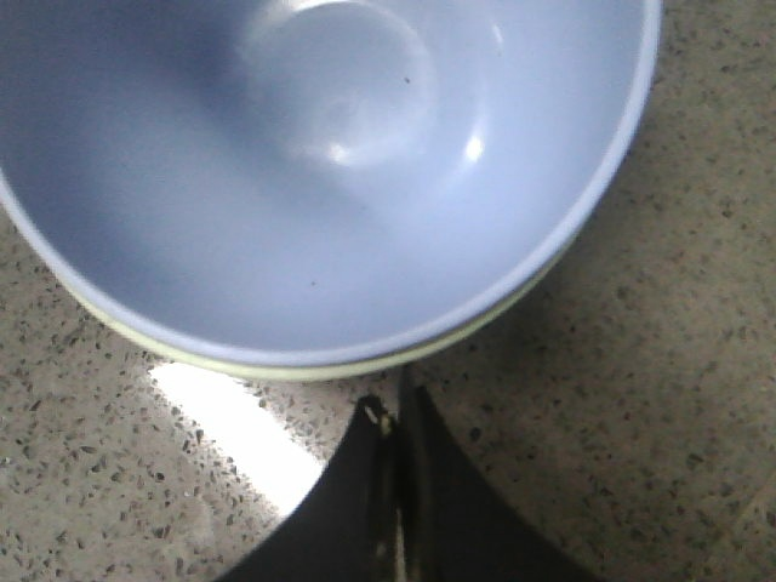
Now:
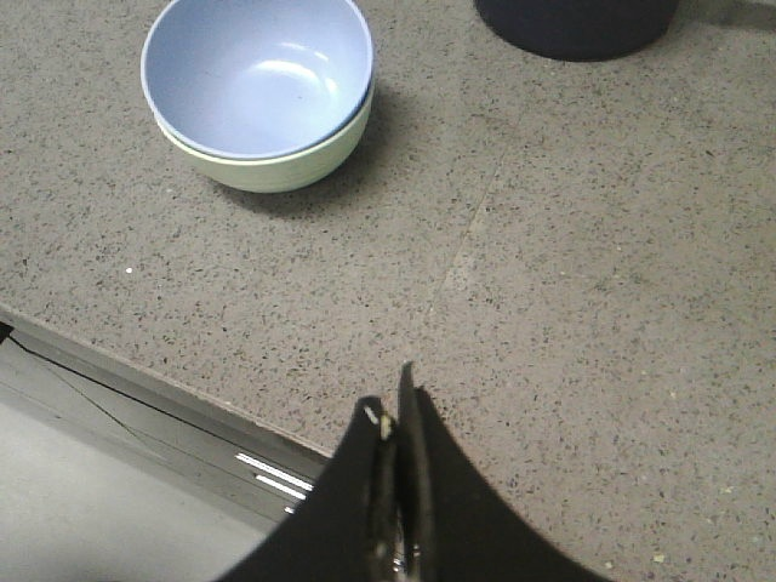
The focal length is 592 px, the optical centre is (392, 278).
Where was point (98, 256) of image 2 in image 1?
out of view
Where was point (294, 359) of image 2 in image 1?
out of view
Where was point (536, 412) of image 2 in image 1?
out of view
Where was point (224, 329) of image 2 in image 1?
out of view
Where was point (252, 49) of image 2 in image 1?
out of view
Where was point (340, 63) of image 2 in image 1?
[523, 30]
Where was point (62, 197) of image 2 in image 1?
out of view
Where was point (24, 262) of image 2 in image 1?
out of view
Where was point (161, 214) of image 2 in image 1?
[46, 284]
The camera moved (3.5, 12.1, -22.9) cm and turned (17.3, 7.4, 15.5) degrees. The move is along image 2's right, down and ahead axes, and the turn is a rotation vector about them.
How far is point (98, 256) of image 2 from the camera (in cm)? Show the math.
Same point in image 1: out of view, so can't triangulate
Depth ≈ 36.2 cm
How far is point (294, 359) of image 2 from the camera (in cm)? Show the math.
Same point in image 1: out of view, so can't triangulate
Depth ≈ 31.8 cm
